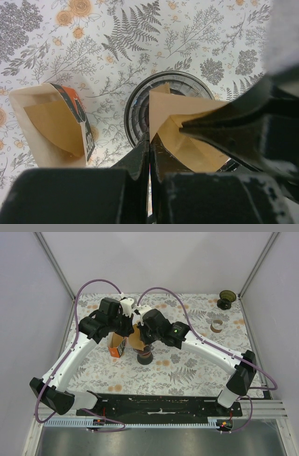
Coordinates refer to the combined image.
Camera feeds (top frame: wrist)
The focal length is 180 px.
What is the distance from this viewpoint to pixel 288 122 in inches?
2.69

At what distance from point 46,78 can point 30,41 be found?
78 millimetres

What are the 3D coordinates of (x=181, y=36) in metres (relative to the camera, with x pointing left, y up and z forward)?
(-0.064, 0.170, 0.408)

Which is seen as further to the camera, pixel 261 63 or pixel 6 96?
pixel 261 63

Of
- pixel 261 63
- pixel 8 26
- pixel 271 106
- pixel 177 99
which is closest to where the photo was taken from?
pixel 271 106

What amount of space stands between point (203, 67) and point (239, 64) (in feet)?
0.298

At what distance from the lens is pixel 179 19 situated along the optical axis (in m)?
0.405

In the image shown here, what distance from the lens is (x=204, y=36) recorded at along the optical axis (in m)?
0.417

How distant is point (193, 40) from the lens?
0.413 meters

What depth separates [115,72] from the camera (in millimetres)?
389

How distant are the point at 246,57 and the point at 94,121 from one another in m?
0.383

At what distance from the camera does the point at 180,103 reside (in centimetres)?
16.3

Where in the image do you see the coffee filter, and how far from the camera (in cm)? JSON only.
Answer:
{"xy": [175, 110], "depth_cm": 16.3}

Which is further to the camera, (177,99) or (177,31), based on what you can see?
(177,31)

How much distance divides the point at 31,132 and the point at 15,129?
0.466 ft

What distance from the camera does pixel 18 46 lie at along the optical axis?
0.356 metres

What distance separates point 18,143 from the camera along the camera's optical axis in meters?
0.365

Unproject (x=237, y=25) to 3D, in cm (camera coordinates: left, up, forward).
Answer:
(-20.1, 20.5, 42.8)

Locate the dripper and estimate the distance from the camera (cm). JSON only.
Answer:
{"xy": [139, 95], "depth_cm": 19.5}
